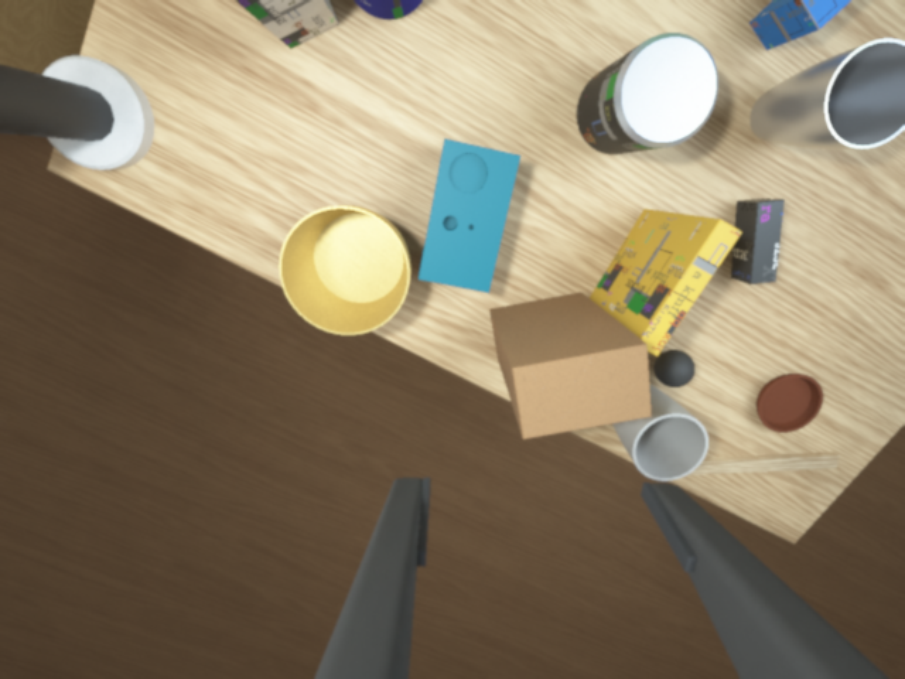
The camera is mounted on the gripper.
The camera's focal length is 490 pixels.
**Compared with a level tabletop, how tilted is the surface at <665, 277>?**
90°

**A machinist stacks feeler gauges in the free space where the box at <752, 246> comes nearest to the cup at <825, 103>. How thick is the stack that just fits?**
2 inches

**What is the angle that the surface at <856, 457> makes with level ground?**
0°

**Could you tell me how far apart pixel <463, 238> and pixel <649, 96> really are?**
7 inches

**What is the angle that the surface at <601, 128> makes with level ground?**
90°

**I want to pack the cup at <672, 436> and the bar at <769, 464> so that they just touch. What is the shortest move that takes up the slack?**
2 inches

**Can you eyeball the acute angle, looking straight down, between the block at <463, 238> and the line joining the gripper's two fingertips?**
80°

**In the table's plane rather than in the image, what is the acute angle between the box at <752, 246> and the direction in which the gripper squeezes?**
82°

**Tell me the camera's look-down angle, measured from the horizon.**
72°

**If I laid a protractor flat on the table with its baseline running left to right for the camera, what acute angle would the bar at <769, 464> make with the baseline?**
2°

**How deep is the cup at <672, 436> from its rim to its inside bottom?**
3 inches

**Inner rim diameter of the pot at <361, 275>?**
4 inches

